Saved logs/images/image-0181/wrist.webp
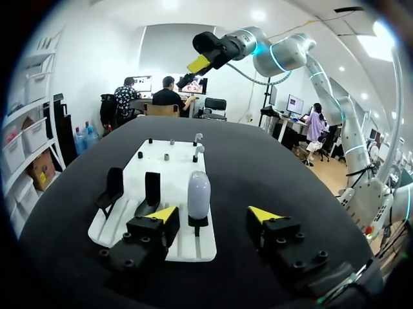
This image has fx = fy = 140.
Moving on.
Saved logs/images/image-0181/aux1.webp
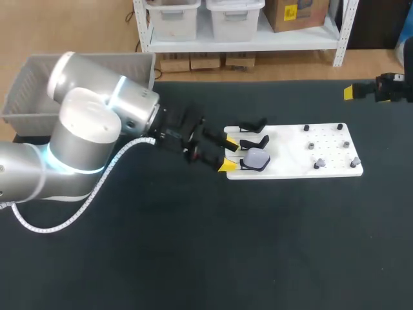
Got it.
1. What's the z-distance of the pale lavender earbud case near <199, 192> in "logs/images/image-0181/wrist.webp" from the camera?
12.7 cm
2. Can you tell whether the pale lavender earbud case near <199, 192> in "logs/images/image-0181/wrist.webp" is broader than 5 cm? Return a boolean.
False
